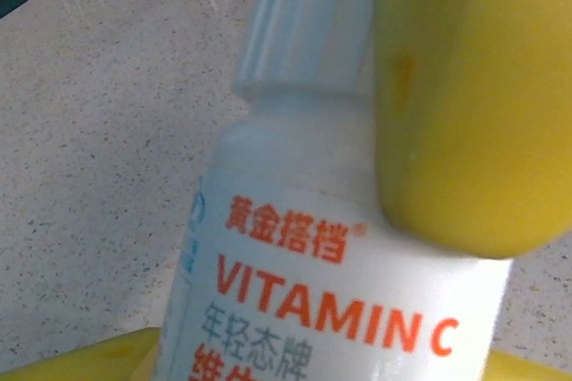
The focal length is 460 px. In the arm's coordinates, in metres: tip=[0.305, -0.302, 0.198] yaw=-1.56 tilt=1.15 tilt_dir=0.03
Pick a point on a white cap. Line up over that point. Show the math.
White cap: at (310, 28)
Spot straight below the gripper: (286, 355)
Error right in the picture ≈ 0.006 m
Error up in the picture ≈ 0.011 m
Picture right, in the arm's axes = (cos(yaw), sin(yaw)) = (cos(-1.56), sin(-1.56)) = (0.011, -1.000)
Picture up, in the arm's axes = (-sin(yaw), cos(yaw)) = (1.000, 0.011)
Move = error right × picture right + error up × picture up = 0.006 × (0.011, -1.000) + 0.011 × (1.000, 0.011) = (0.011, -0.006) m
Target = tip + move = (0.305, -0.302) + (0.011, -0.006) = (0.316, -0.308) m
Length of the move = √(0.011² + (-0.006)²) = 0.013 m
Lined up already (within 0.02 m)? 0.013 < 0.02, so yes
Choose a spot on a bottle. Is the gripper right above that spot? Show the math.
Bottle: at (325, 338)
Spot straight below the gripper: (286, 355)
Error right in the picture ≈ 0.007 m
Error up in the picture ≈ -0.015 m, ignoring height (the point only appears above the landing spot because of the viewpoint)
Picture right, in the arm's axes = (cos(yaw), sin(yaw)) = (cos(-1.56), sin(-1.56)) = (0.011, -1.000)
Picture up, in the arm's axes = (-sin(yaw), cos(yaw)) = (1.000, 0.011)
Move = error right × picture right + error up × picture up = 0.007 × (0.011, -1.000) + (-0.015) × (1.000, 0.011) = (-0.015, -0.007) m
Target = tip + move = (0.305, -0.302) + (-0.015, -0.007) = (0.290, -0.309) m
Length of the move = √((-0.015)² + (-0.007)²) = 0.017 m
Lined up (within 0.02 m)? 0.017 < 0.02, so yes
